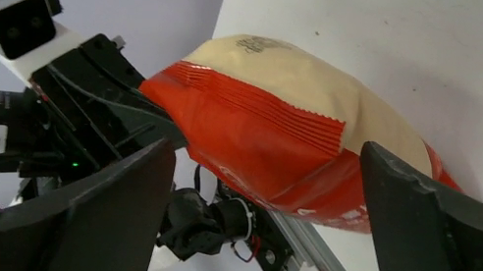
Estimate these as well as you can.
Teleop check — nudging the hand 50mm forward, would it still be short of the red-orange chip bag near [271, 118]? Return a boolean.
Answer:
False
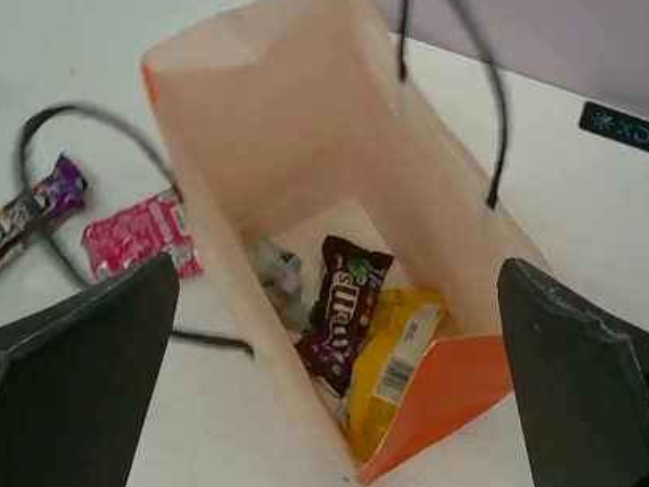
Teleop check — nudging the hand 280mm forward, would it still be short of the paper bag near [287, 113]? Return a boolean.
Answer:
False
